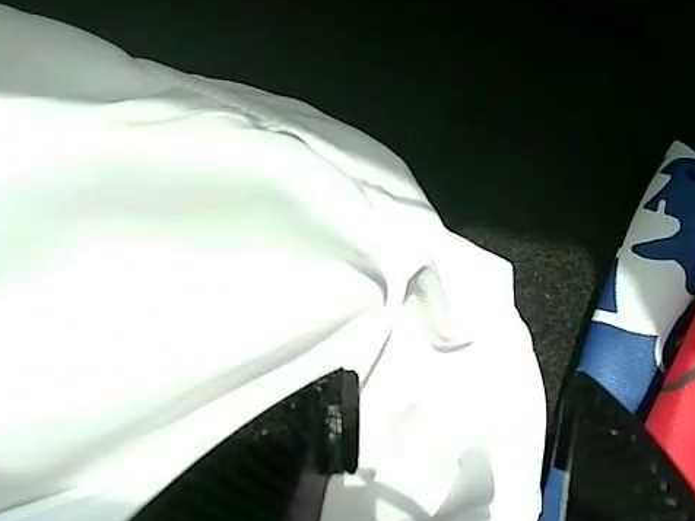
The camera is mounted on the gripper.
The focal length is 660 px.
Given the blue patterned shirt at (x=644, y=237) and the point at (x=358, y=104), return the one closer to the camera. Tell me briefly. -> Closer: the blue patterned shirt at (x=644, y=237)
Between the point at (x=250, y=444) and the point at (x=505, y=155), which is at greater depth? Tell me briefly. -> Probably the point at (x=505, y=155).
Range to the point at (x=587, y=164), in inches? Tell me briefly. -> Around 8.2 in.
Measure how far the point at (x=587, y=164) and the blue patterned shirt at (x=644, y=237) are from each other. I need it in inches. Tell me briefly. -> Looks like 1.4 in.
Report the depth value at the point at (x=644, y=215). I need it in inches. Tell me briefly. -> Around 7.2 in.
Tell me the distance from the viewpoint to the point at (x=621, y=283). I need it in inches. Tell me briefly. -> 7.2 in.
